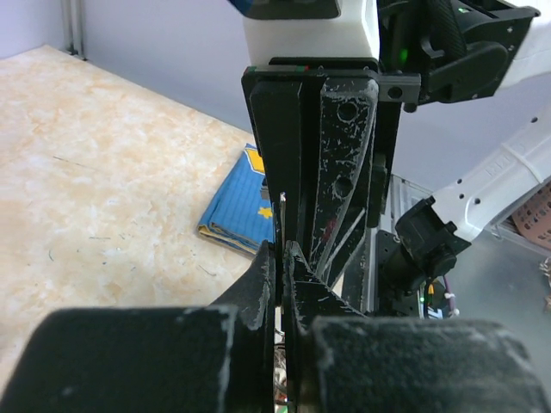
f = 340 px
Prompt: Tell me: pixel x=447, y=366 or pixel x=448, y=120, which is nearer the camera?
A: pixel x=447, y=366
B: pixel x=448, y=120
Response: A

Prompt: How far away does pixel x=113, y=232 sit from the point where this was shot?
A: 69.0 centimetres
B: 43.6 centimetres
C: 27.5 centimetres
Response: B

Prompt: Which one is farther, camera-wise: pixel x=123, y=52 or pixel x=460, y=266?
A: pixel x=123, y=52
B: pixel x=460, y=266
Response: A

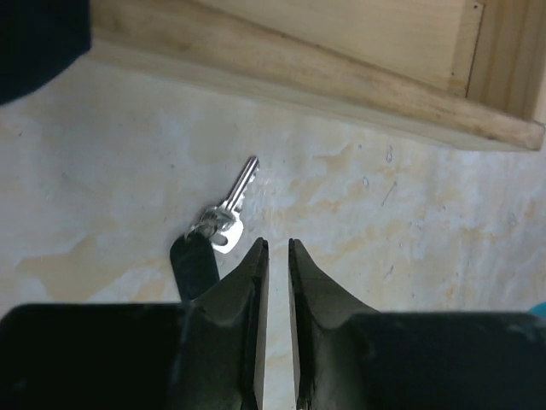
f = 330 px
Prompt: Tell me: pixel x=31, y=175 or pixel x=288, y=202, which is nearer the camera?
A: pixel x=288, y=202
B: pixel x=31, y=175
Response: B

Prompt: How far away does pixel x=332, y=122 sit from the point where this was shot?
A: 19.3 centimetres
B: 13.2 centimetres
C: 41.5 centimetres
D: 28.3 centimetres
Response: A

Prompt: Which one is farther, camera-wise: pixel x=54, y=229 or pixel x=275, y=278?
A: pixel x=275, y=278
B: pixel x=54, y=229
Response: A

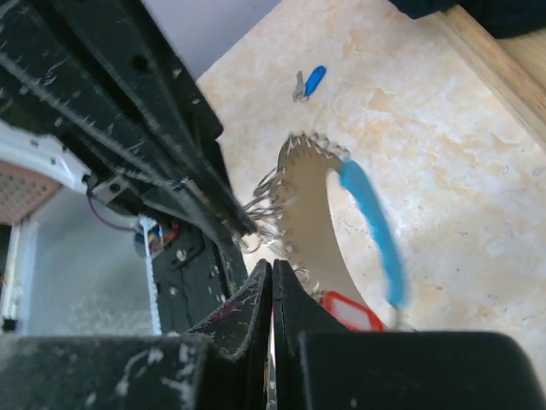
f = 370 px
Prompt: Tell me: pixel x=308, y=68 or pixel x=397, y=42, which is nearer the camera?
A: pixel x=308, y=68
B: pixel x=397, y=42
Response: B

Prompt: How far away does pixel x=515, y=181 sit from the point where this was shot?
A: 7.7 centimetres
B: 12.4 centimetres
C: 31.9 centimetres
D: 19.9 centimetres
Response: C

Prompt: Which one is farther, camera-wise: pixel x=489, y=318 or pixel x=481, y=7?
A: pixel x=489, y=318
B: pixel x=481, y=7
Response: B

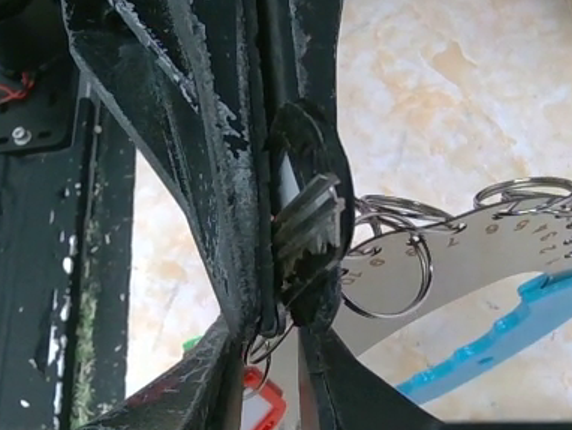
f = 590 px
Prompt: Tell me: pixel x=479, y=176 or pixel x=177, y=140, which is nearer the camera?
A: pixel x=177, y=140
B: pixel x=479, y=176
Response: A

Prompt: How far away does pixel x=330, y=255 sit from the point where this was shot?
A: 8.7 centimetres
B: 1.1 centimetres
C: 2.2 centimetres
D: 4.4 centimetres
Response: A

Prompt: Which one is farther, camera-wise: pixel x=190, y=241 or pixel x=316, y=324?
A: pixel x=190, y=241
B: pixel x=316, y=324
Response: A

